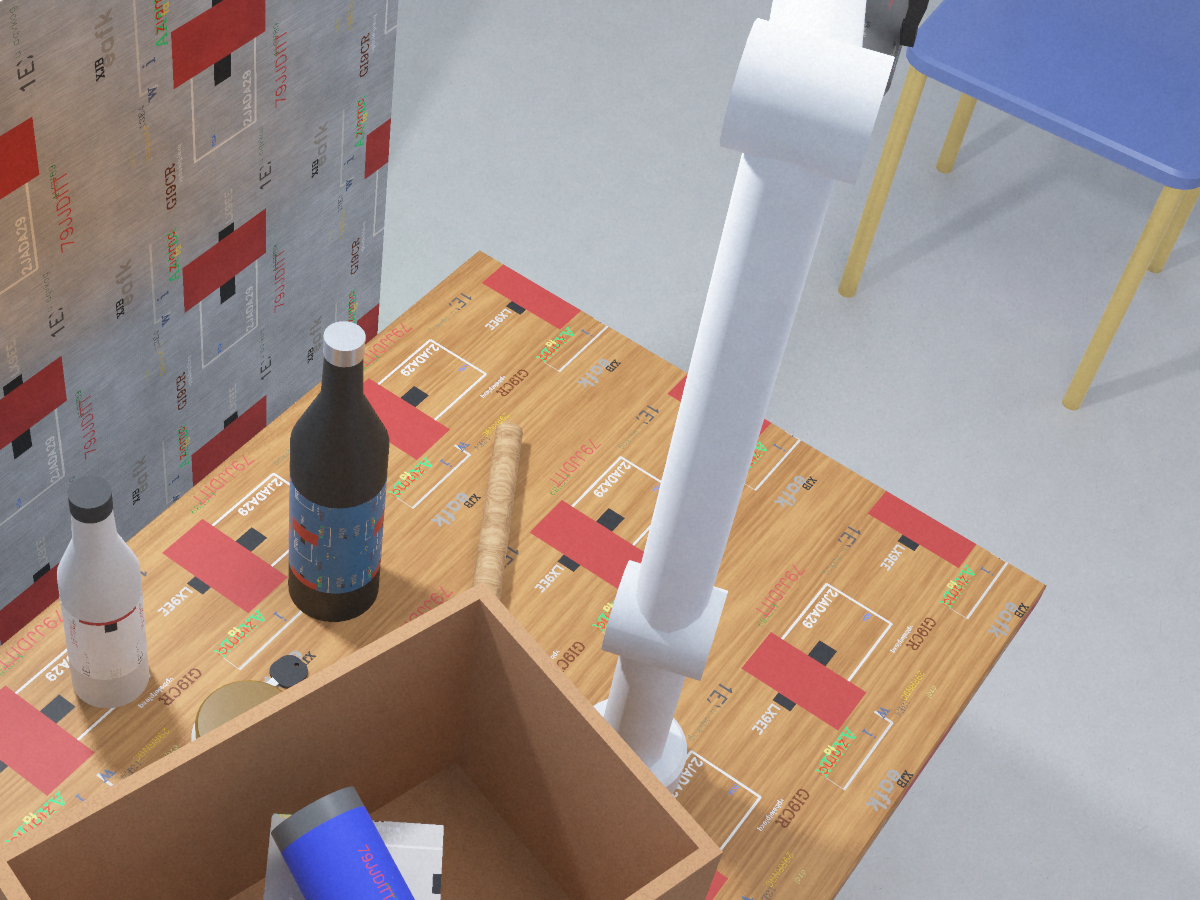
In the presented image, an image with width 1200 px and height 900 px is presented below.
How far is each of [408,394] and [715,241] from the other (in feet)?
4.118

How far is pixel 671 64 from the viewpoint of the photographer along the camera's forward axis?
316.3 cm

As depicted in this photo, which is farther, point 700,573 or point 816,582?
point 816,582

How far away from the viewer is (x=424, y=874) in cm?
125.2

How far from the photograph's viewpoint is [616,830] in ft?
4.167

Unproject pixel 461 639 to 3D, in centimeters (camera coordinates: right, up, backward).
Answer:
(-9.9, -13.6, -131.4)

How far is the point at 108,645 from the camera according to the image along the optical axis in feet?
4.533

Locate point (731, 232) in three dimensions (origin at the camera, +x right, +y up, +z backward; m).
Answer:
(0.073, 0.121, -1.024)

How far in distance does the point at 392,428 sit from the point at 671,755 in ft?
1.398

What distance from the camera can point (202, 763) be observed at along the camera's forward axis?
3.901 feet

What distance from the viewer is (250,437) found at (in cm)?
192.8

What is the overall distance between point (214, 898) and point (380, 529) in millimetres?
316

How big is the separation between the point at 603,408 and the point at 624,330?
100.1 centimetres

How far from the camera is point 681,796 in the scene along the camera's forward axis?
57.54 inches

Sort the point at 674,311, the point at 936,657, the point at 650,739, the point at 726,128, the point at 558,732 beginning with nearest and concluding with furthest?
the point at 726,128, the point at 558,732, the point at 650,739, the point at 936,657, the point at 674,311

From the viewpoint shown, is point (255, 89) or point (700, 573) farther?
point (255, 89)

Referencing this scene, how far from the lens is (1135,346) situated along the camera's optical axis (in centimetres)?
284.7
